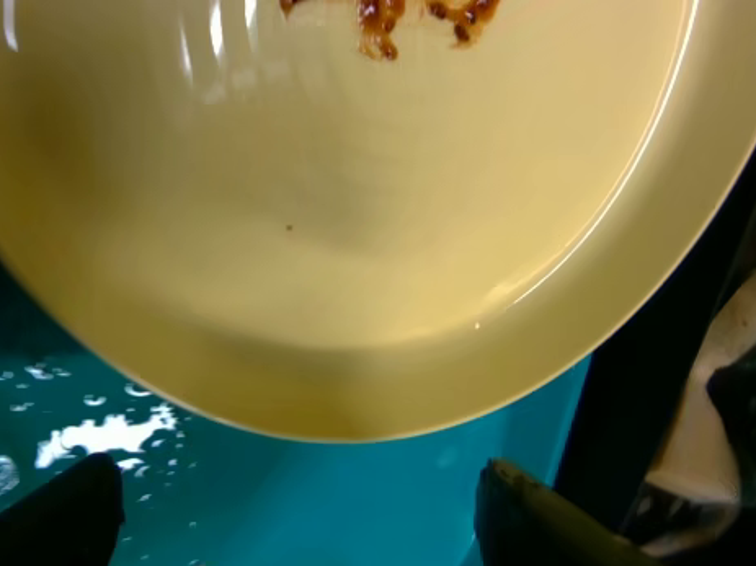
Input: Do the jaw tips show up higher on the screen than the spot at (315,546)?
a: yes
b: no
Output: a: yes
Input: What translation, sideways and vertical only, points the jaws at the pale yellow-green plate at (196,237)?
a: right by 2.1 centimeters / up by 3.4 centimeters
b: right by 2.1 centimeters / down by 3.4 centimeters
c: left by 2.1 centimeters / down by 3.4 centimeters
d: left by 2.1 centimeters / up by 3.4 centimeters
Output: d: left by 2.1 centimeters / up by 3.4 centimeters
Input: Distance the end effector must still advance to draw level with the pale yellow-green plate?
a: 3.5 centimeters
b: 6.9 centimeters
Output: a: 3.5 centimeters
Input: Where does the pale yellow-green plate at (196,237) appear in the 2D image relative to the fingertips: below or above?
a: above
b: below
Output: a: above
